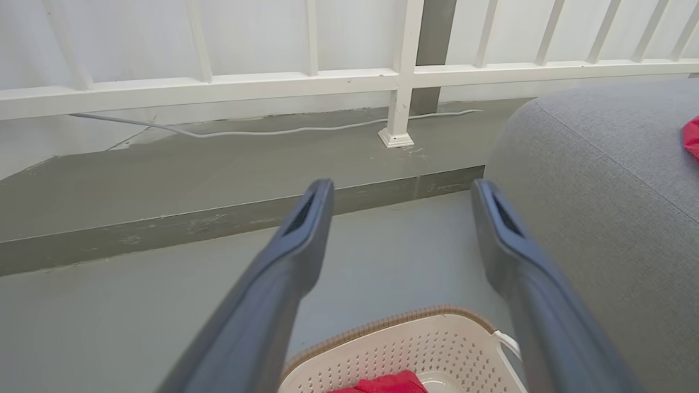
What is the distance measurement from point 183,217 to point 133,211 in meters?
0.087

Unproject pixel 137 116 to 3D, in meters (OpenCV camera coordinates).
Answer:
(-0.480, -0.183, 0.826)

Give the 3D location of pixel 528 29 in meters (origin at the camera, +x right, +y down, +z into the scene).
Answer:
(0.561, -0.525, 0.991)

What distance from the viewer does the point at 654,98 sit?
1.557 feet

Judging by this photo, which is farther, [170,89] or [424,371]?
[170,89]

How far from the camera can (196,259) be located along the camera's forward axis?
2.205 ft

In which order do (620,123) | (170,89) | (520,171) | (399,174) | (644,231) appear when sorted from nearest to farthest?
(644,231)
(620,123)
(520,171)
(170,89)
(399,174)

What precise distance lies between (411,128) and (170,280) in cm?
63.3

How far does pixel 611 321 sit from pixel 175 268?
68.4cm

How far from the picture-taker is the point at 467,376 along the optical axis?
0.482 metres

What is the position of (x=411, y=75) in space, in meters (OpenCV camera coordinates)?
(0.138, -0.267, 0.738)

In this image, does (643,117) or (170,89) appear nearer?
(643,117)

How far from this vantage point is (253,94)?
0.669 metres

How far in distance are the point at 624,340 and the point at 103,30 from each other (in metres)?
1.069

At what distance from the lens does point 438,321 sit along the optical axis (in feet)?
1.471

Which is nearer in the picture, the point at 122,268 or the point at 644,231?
the point at 644,231

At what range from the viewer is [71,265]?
0.654 m

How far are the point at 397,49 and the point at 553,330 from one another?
2.426 feet

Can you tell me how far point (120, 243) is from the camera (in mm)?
657

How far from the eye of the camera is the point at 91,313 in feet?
1.941

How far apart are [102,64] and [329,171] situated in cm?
54.7

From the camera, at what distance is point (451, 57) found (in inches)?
38.62

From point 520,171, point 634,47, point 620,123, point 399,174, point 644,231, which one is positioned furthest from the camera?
point 634,47
